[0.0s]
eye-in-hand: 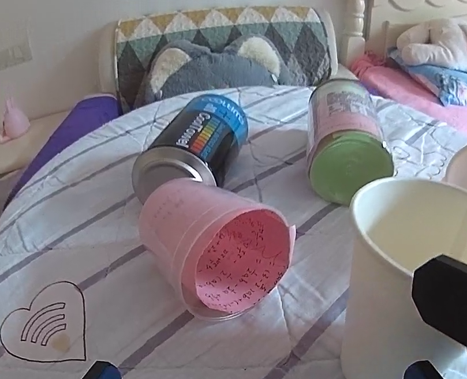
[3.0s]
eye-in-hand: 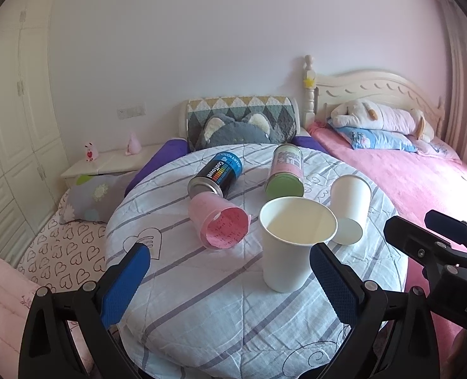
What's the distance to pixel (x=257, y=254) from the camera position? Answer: Approx. 24.4 centimeters
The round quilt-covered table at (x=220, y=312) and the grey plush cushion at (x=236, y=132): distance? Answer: Approx. 95.0 centimeters
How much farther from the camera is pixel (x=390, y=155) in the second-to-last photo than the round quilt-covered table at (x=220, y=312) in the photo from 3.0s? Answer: 6.9 centimeters
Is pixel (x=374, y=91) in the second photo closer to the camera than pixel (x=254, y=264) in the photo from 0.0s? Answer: No
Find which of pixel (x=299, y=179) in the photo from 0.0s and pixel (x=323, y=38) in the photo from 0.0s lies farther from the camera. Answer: Pixel (x=323, y=38) in the photo from 0.0s
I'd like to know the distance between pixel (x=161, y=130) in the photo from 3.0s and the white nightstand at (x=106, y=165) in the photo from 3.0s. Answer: Approx. 49.4 centimeters
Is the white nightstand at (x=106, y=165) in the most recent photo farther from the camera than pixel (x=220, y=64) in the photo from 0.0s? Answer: Yes
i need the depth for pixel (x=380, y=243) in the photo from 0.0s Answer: Approx. 14.1 centimeters
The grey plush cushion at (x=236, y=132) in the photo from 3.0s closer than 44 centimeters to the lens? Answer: No
